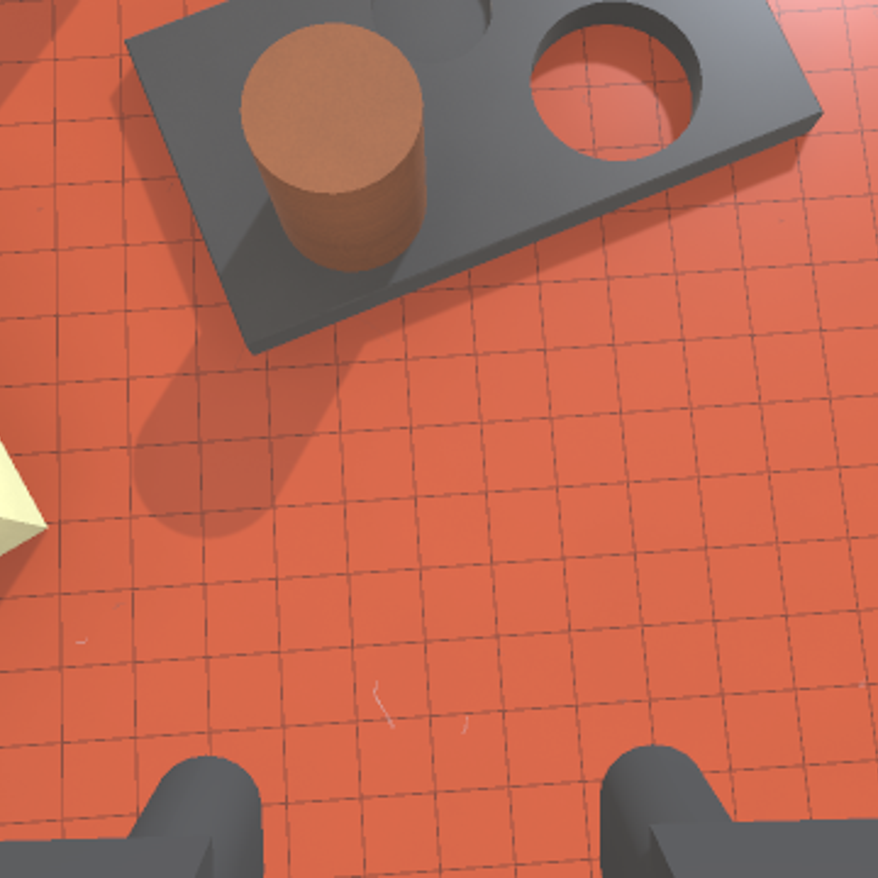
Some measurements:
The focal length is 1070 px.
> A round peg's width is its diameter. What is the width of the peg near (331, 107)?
~0.035 metres.
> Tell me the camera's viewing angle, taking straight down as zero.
~9 degrees.
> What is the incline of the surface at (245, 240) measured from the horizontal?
~0 degrees.
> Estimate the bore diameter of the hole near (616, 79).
~0.041 metres.
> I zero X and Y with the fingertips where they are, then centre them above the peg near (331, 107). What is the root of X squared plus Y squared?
~0.122 metres.
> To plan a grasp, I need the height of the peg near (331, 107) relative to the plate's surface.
~0.046 metres.
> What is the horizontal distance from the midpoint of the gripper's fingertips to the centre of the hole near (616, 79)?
~0.156 metres.
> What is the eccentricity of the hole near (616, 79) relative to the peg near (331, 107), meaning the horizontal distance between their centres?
~0.069 metres.
